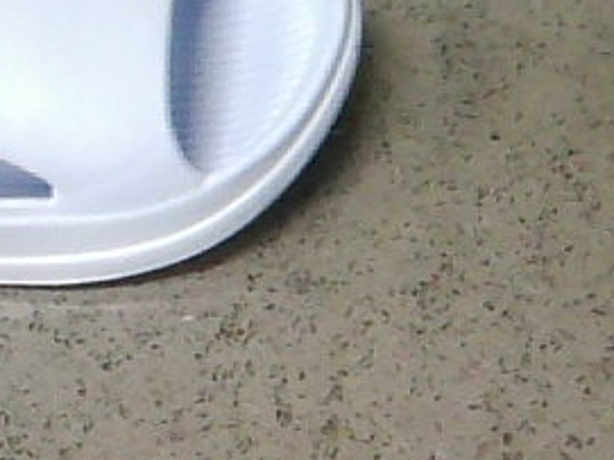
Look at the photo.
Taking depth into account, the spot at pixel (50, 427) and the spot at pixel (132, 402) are 2 centimetres apart.
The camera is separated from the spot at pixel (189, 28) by 29 centimetres.
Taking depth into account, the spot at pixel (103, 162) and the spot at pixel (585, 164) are 13 centimetres apart.
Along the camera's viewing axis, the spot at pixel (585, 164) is 30 centimetres out.
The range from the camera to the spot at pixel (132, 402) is 27 centimetres.
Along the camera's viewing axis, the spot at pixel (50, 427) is 26 centimetres out.
